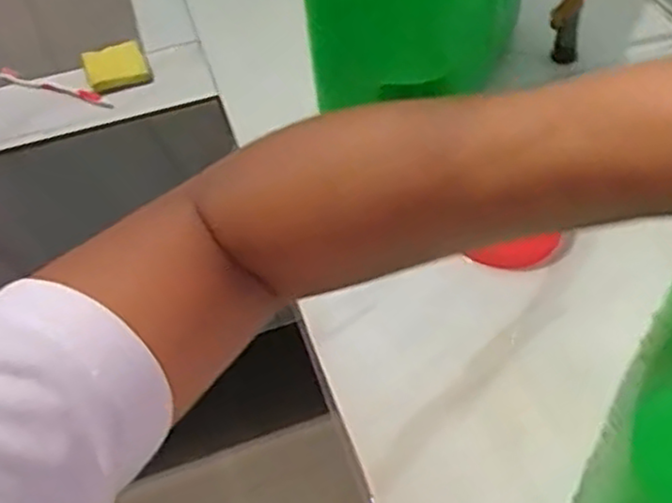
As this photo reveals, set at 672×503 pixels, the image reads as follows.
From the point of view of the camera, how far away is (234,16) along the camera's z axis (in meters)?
1.249

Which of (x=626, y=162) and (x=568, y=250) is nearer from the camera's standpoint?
(x=626, y=162)

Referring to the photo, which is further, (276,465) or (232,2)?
(276,465)

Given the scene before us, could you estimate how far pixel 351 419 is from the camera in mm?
605

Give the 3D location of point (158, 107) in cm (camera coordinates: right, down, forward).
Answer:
(-21.8, -17.7, 88.9)

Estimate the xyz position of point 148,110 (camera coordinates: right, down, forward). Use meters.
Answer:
(-0.230, -0.174, 0.891)

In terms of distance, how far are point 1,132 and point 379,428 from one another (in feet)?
1.975

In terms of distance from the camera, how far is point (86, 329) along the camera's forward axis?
0.763 ft

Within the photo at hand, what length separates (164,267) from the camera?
0.259m

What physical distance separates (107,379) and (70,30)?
136.8cm

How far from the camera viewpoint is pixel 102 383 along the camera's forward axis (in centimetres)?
22.8

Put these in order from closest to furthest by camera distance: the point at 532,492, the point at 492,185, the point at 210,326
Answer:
the point at 492,185
the point at 210,326
the point at 532,492

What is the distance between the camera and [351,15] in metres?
0.747

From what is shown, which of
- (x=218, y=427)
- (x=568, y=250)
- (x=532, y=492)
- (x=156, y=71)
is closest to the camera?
(x=532, y=492)

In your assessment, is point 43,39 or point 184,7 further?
point 43,39

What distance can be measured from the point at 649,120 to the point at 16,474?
191 millimetres

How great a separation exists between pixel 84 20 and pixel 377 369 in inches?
43.19

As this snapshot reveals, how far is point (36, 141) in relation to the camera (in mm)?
870

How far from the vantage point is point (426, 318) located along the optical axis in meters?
0.656

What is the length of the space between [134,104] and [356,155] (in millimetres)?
741

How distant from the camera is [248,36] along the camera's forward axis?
4.235 ft

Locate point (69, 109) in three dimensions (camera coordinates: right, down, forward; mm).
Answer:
(-330, -176, 902)

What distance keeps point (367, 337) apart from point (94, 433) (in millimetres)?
448
